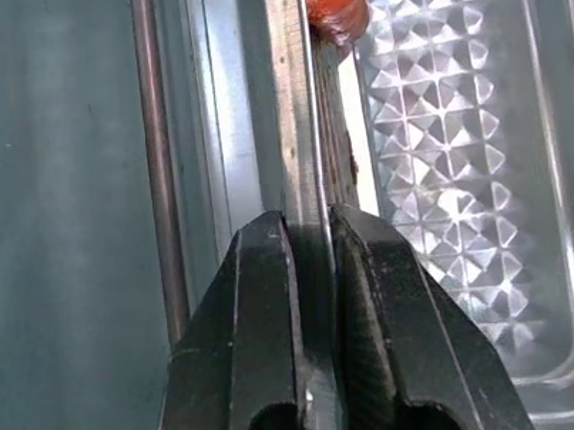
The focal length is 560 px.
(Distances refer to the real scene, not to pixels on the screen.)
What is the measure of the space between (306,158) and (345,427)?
1.58 inches

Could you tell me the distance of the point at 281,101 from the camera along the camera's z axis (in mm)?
87

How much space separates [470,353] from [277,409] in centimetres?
2.3

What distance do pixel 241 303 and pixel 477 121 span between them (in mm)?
221

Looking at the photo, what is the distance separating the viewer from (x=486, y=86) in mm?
262

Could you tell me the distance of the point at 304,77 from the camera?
86mm

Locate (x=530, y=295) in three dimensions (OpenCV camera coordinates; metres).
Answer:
(0.111, 0.037, 0.265)

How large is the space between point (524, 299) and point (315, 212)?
21.1 cm

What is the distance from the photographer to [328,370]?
0.276 feet

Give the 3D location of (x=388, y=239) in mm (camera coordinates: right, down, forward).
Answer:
(14, 3, 81)

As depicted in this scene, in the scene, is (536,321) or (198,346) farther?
(536,321)

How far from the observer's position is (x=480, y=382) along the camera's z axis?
0.063m

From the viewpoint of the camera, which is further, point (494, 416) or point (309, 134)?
point (309, 134)

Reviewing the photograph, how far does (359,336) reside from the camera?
0.073 metres

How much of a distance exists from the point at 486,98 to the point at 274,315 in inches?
8.87

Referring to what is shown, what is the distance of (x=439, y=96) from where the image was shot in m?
0.263

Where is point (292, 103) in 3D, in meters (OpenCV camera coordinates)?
(0.001, -0.017, 0.087)

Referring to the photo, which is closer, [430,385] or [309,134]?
[430,385]

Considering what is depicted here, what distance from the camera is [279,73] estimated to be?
0.283 feet

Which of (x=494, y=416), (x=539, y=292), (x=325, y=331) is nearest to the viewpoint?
(x=494, y=416)

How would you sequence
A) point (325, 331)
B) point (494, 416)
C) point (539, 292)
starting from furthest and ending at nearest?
1. point (539, 292)
2. point (325, 331)
3. point (494, 416)

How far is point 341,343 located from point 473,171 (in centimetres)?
20.0

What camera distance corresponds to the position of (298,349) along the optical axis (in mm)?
65
